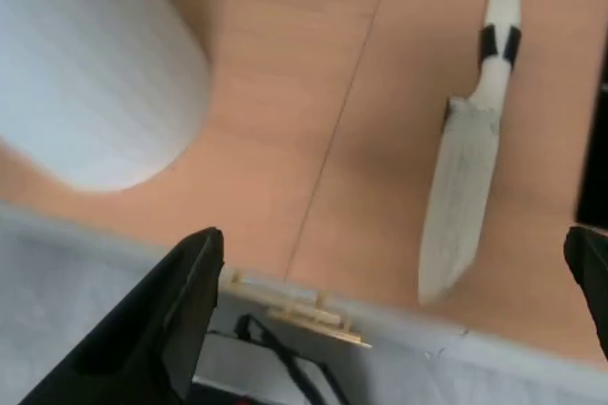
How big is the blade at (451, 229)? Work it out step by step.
Actual span: about 15.5 cm
Edges: (438, 297), (477, 108)
Apparent span = sqrt((477 - 438)^2 + (297 - 108)^2) = 193 px
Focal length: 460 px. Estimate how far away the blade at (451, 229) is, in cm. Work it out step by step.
Distance = focal length * actual span / apparent span = 460 * 15.5 / 193 = 36.9 cm
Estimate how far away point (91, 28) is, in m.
0.26
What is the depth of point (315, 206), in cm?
37.3
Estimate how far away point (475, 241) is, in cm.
34.3
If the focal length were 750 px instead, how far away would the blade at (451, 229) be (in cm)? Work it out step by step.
Distance = focal length * actual span / apparent span = 750 * 15.5 / 193 = 60.2 cm
